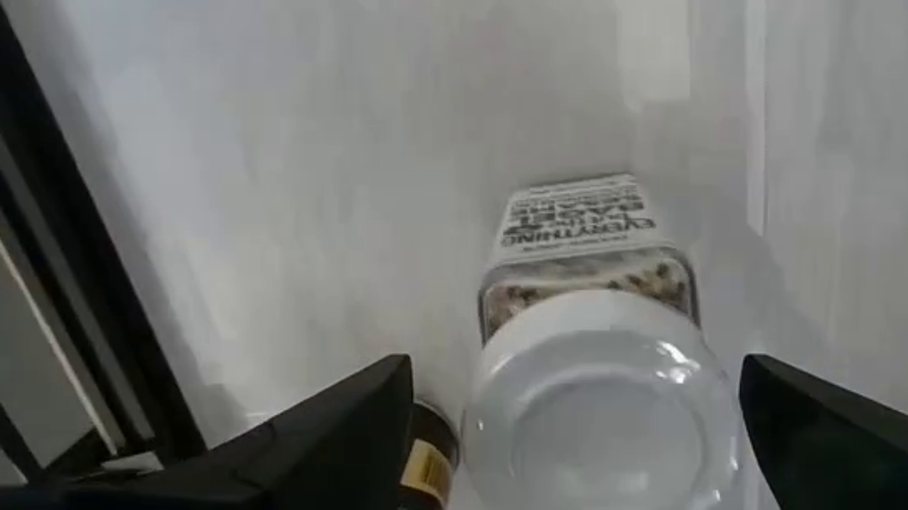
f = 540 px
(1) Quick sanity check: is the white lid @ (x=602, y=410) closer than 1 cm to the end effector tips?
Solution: no
